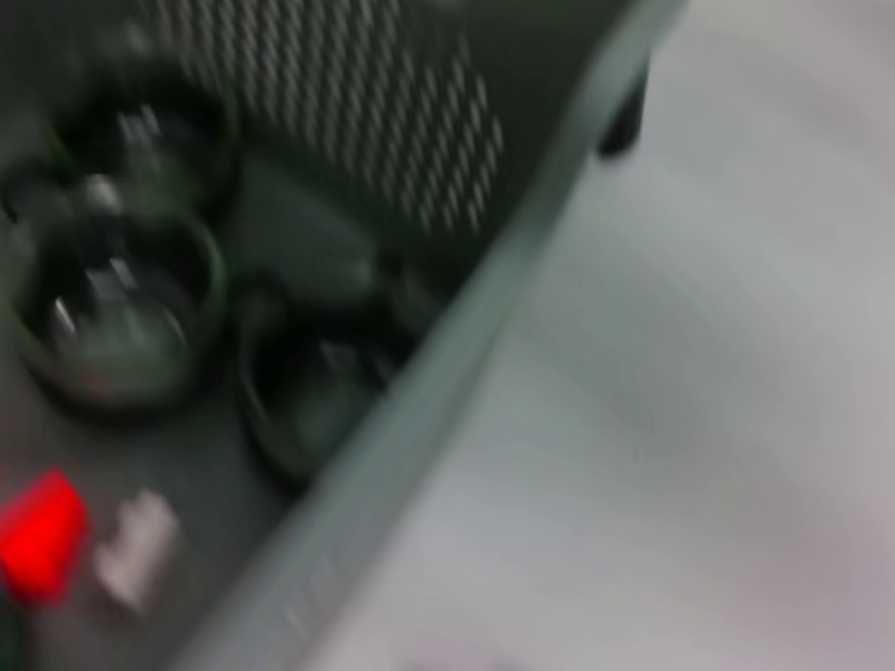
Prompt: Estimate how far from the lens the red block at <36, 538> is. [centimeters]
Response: Approx. 30.4 centimeters.

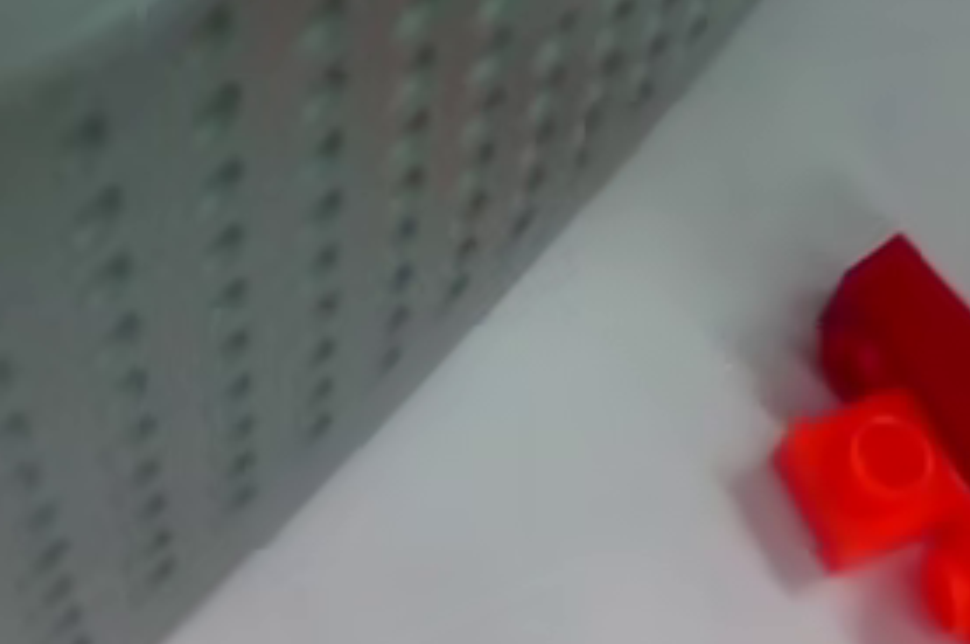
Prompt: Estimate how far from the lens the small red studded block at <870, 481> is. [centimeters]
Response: Approx. 23.5 centimeters.

